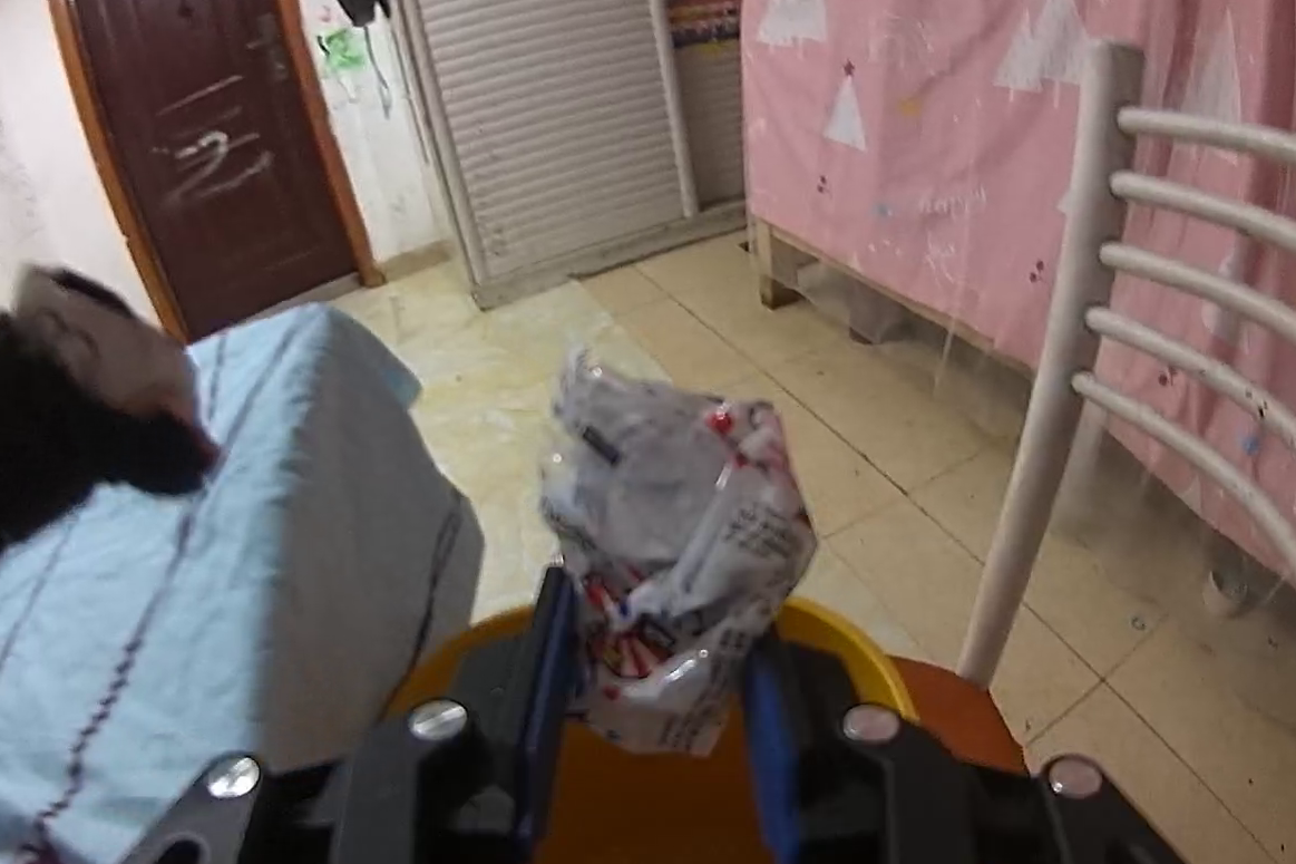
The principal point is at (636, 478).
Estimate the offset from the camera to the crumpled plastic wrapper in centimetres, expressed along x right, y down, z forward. [0.5, 1.2, 10.8]
